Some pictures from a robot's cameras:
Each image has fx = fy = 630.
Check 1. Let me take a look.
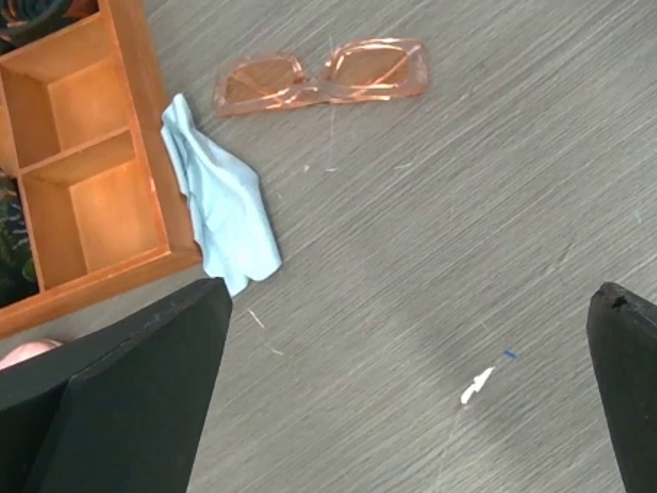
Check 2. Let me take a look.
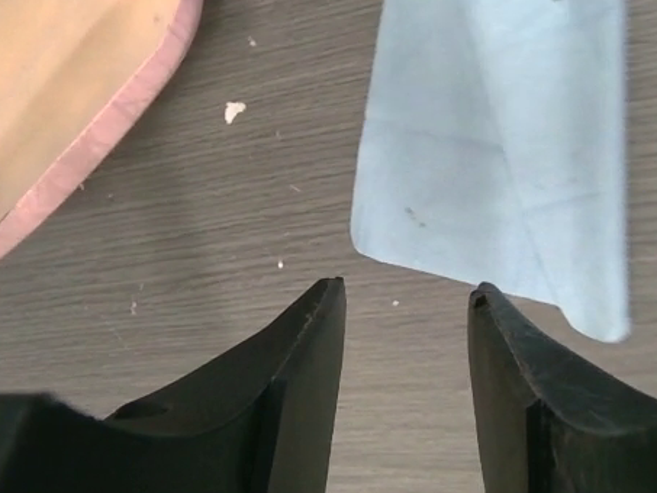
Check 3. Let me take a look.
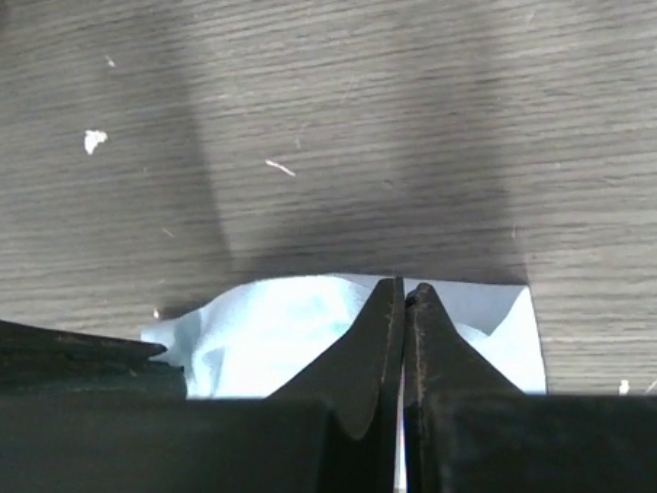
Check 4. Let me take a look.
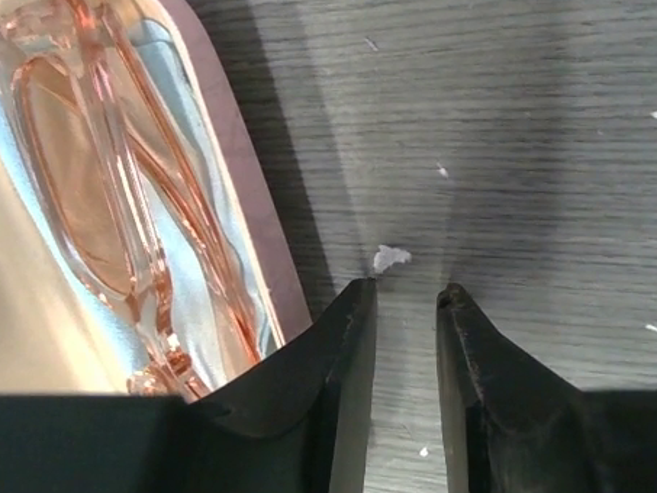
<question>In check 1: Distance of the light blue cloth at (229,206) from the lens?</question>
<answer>42.8 cm.</answer>
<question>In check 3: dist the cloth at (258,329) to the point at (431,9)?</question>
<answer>10.5 cm.</answer>
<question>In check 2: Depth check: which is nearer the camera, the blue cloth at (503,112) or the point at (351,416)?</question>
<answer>The blue cloth at (503,112).</answer>
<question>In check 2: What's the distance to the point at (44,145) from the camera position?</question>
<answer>24.5 cm.</answer>
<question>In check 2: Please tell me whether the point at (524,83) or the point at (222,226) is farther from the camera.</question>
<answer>The point at (222,226).</answer>
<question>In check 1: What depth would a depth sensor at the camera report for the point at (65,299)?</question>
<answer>42.6 cm.</answer>
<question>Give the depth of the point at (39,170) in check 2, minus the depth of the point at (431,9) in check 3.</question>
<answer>7.4 cm.</answer>
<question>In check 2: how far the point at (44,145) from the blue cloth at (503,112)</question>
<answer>16.8 cm.</answer>
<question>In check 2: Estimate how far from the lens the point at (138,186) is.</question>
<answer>27.3 cm.</answer>
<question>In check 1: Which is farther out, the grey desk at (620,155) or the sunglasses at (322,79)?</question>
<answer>The sunglasses.</answer>
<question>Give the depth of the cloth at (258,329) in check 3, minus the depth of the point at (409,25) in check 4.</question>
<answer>7.4 cm.</answer>
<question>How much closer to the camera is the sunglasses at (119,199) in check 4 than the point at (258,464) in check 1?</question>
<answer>27.5 cm.</answer>
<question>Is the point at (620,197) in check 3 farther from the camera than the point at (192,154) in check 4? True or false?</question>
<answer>True.</answer>
